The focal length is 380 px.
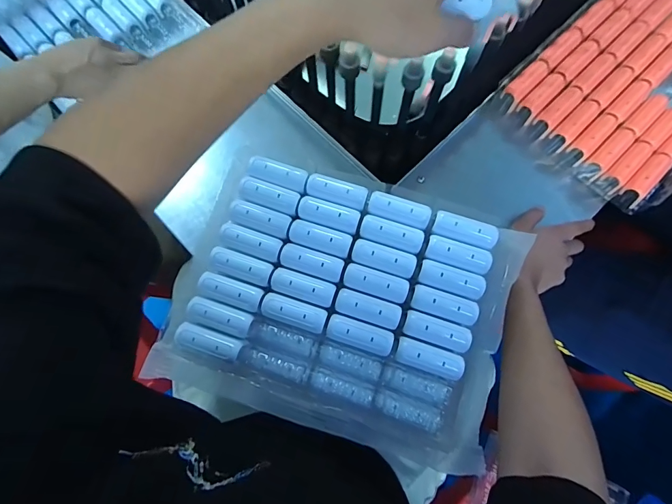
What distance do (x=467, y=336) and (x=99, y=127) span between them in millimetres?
396

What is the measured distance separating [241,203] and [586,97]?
539 mm

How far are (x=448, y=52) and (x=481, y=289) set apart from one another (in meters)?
0.272

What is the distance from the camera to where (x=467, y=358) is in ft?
1.427

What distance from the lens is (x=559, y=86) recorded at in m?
0.583

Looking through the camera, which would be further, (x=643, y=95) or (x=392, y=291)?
(x=643, y=95)

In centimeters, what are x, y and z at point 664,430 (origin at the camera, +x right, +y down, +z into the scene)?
(83.6, 45.6, 97.2)

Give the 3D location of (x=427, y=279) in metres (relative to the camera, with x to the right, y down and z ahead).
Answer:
(0.108, 0.032, 0.448)

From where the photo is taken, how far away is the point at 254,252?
1.506 ft

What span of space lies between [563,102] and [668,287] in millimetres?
378

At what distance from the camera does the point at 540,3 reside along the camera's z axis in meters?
0.471

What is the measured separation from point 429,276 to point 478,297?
6.1 cm

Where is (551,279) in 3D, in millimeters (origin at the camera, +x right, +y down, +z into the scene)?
(296, 38, 525)

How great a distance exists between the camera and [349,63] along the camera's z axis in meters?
0.450

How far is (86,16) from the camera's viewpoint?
63.8 cm

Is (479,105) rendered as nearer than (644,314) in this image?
Yes

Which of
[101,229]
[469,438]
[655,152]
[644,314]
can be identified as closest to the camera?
[101,229]

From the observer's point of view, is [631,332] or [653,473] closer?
[631,332]

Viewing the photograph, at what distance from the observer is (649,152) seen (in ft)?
1.819

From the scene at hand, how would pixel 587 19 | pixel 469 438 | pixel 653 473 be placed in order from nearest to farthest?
1. pixel 469 438
2. pixel 587 19
3. pixel 653 473

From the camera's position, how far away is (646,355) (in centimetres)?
66.5

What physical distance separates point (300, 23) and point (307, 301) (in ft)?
0.950

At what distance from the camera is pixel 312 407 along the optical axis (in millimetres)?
452
